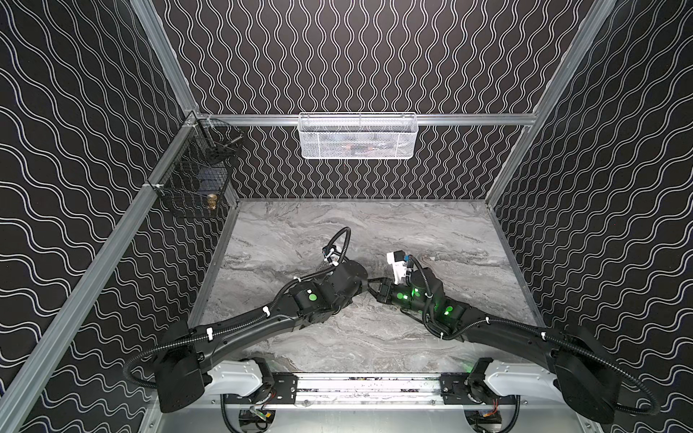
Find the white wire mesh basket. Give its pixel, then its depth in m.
(380, 138), 0.962 m
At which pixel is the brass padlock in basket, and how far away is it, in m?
(212, 198), 0.820 m
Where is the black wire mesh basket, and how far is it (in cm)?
(194, 183), 94.8 cm
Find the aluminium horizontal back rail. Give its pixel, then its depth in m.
(202, 119), 0.926 m
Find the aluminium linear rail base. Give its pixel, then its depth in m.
(334, 391), 0.770 m
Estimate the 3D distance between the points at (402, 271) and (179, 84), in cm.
88.0
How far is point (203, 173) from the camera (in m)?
0.911
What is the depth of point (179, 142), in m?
0.836
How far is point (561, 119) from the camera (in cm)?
85.0
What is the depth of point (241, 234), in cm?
110.8
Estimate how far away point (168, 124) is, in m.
0.822
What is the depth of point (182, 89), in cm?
84.6
